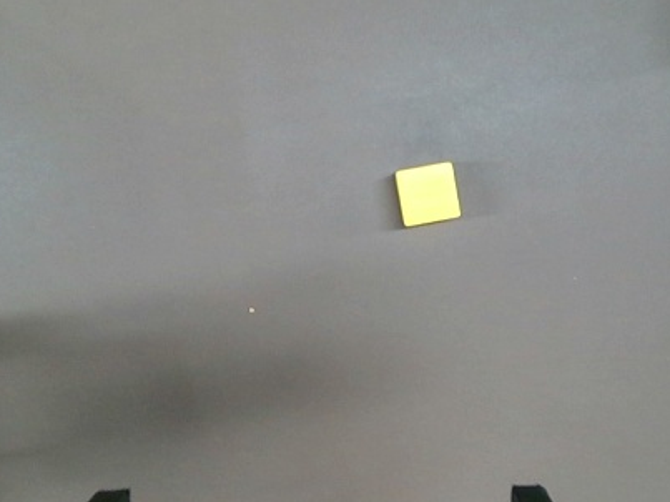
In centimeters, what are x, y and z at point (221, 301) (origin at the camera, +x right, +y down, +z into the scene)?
(-10.9, 4.9, 63.0)

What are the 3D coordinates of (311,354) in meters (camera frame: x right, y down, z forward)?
(-0.022, 0.102, 0.630)

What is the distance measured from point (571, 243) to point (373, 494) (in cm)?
31.7

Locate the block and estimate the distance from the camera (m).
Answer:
(428,193), 0.568 m

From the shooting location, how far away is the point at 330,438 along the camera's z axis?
2.097 ft

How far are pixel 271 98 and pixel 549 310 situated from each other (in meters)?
0.330

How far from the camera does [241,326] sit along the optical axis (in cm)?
63.1

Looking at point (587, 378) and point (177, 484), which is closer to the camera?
point (587, 378)

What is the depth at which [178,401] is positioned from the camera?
2.117 ft

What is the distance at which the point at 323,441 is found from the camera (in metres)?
0.640

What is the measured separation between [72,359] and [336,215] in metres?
0.301

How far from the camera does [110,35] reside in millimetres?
606

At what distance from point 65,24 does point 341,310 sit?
369 millimetres

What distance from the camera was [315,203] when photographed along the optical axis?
2.009 ft

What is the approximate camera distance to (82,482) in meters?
0.663

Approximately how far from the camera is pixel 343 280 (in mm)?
619
